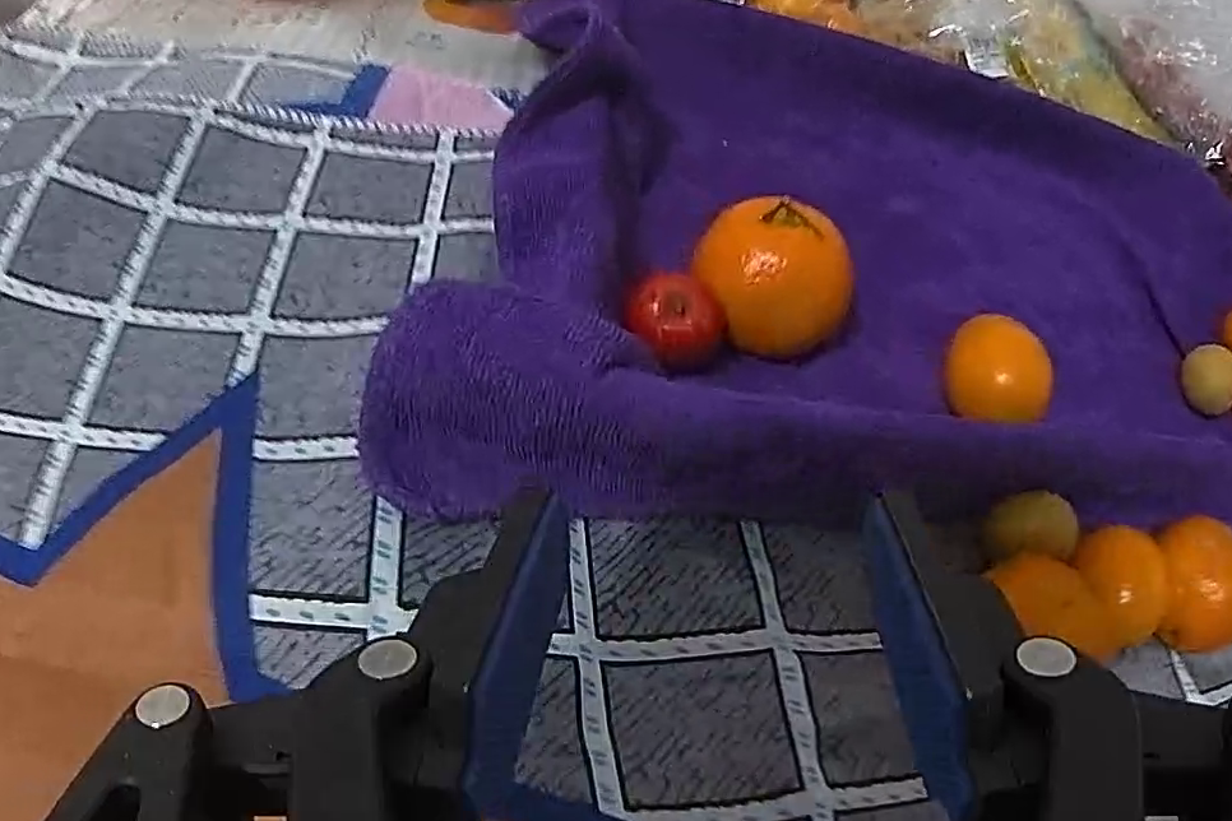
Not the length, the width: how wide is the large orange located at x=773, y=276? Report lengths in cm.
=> 3.7 centimetres
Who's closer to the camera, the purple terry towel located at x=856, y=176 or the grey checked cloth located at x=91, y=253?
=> the grey checked cloth
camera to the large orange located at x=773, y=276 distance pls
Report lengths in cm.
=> 19.7 centimetres
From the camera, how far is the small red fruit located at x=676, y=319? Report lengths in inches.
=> 7.3 inches
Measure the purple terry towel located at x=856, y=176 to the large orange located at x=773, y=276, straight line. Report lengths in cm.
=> 11.9 centimetres
